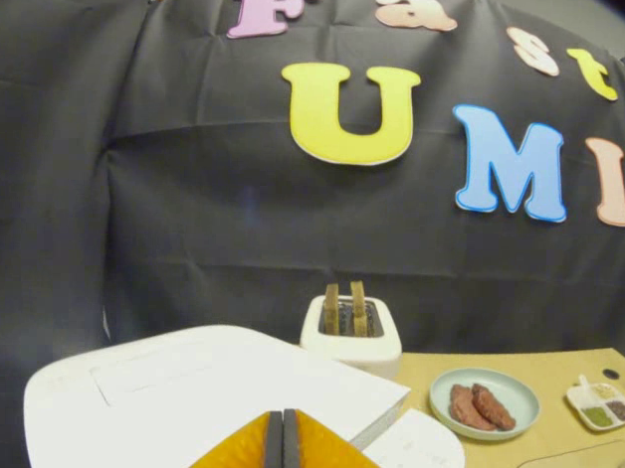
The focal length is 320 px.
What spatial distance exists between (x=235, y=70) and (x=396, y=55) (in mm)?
435

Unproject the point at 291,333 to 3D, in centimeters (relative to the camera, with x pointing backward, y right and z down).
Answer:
(-74.8, -5.0, 27.8)

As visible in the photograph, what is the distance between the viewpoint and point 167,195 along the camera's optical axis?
76.8 centimetres

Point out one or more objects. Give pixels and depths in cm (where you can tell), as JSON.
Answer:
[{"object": "white toaster", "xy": [348, 345], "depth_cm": 37.3}, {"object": "white rice cooker", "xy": [176, 402]}]

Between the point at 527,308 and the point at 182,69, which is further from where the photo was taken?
the point at 182,69

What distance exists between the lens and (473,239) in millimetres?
698

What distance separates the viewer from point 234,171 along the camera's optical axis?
2.460 feet

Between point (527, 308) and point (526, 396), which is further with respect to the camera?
point (527, 308)

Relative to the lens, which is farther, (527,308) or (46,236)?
(527,308)

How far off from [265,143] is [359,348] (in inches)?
22.98

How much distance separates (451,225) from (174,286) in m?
0.72

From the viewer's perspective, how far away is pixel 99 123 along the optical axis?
737mm

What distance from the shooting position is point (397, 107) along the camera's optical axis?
2.304 feet

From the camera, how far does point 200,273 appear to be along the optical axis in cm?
76.0

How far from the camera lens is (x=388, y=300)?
722 millimetres

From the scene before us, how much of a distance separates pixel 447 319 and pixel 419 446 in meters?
0.63

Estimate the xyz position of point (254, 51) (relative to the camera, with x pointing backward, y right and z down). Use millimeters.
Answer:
(-757, -142, -602)

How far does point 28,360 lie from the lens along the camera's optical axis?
486mm
